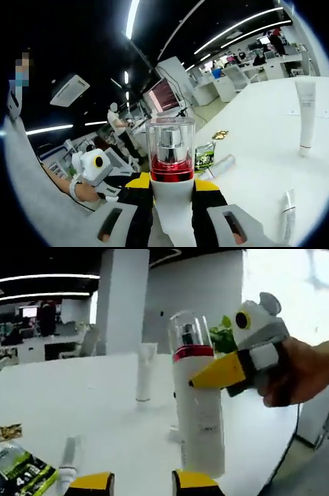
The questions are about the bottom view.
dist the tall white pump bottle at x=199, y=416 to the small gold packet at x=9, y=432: 402 mm
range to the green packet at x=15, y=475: 161 mm
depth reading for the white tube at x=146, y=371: 439 mm
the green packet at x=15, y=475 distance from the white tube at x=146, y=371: 373 mm
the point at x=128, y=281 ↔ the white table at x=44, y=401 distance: 2945 mm
